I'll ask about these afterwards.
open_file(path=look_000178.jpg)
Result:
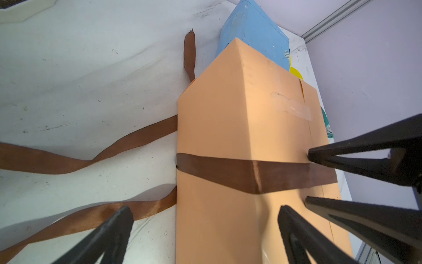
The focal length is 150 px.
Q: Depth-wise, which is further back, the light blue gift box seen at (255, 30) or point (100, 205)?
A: the light blue gift box seen at (255, 30)
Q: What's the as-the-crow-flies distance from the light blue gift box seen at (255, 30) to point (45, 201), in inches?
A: 13.6 in
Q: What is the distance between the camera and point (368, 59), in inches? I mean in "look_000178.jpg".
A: 19.7 in
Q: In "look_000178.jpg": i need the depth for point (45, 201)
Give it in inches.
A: 5.5 in
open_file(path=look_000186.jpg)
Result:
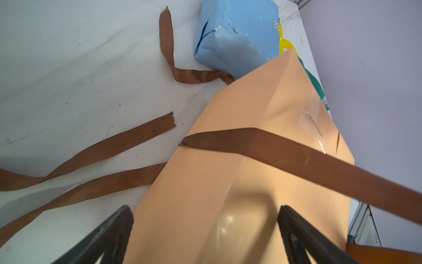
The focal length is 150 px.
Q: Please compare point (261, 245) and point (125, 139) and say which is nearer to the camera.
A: point (261, 245)
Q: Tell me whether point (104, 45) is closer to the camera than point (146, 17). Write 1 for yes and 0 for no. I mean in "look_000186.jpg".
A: 1
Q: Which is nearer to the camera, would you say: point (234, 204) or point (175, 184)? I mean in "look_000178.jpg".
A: point (234, 204)
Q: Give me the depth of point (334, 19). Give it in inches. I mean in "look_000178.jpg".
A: 21.6 in
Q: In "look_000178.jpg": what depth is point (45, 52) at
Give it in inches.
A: 6.4 in
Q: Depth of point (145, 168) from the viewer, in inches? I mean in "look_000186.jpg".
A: 7.4 in
